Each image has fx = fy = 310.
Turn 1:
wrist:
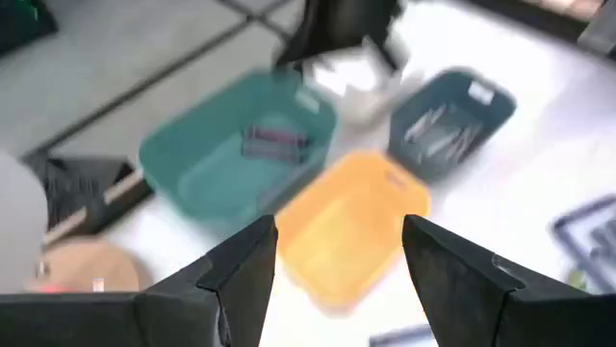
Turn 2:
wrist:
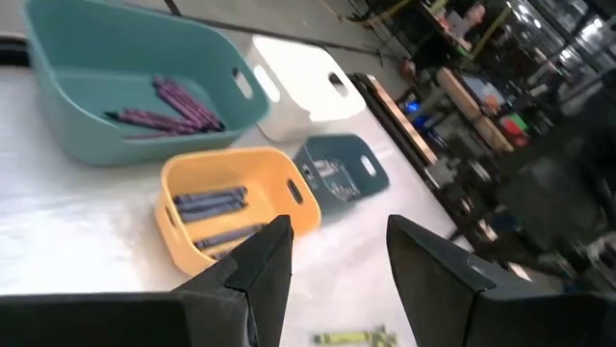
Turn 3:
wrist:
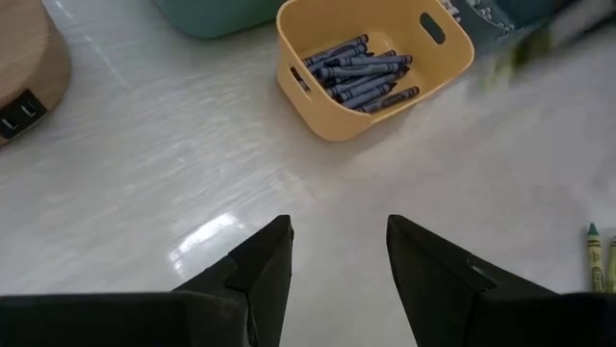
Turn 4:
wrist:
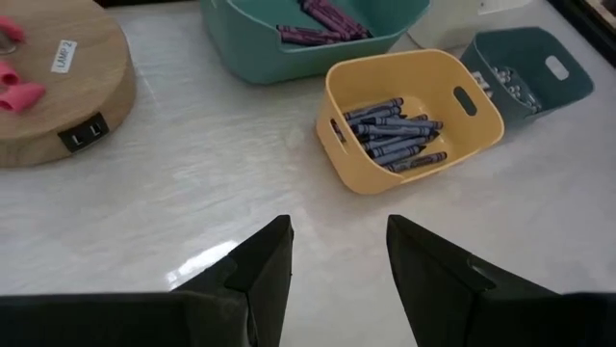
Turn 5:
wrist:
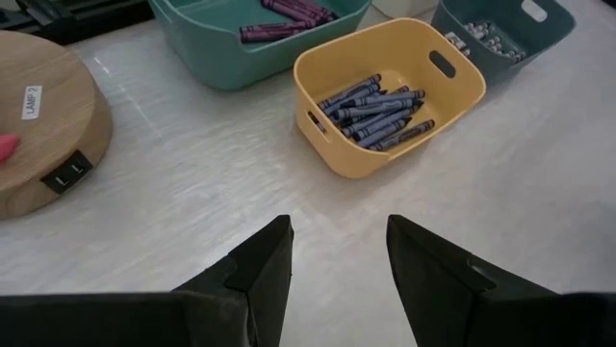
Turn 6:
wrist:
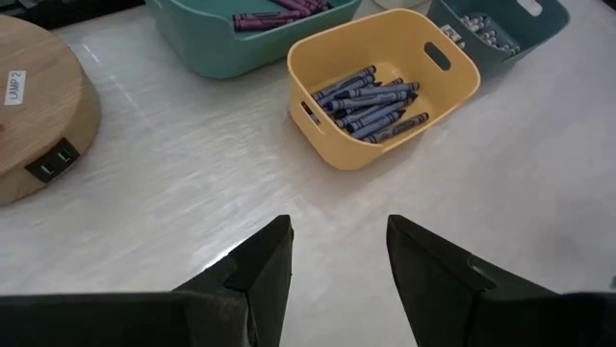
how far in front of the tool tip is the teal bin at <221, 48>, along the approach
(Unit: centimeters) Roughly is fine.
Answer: ~16 cm
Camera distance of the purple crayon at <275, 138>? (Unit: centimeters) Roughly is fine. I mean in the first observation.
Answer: ~43 cm
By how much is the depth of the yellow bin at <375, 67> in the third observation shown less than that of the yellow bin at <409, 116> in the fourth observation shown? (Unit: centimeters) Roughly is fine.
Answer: 5 cm
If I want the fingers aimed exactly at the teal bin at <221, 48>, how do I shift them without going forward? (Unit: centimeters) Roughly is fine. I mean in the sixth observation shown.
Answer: left: 8 cm and up: 7 cm
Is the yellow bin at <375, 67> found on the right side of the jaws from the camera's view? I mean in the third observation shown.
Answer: yes
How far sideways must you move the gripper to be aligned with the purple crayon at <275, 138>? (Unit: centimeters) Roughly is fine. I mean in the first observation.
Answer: left: 6 cm
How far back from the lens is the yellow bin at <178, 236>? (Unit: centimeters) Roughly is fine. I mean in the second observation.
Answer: ~25 cm
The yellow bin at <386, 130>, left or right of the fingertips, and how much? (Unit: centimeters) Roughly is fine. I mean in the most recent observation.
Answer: right: 6 cm
